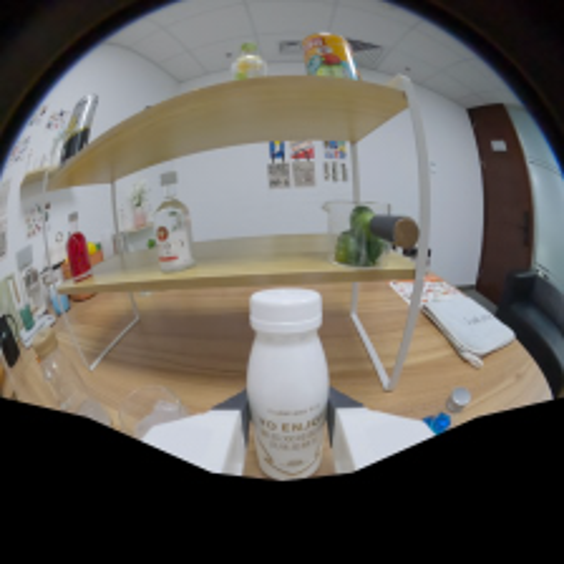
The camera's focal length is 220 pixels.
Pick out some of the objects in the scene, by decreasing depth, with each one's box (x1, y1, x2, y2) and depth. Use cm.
- clear glass bottle: [154, 171, 196, 272]; 17.7 cm
- silver metal cap: [161, 171, 179, 186]; 17.3 cm
- glass pitcher: [322, 201, 390, 267]; 16.9 cm
- wooden two-tier shelf: [43, 76, 431, 390]; 16.6 cm
- clear plastic cup: [118, 385, 189, 438]; 15.0 cm
- blue plastic object: [423, 413, 451, 436]; 11.2 cm

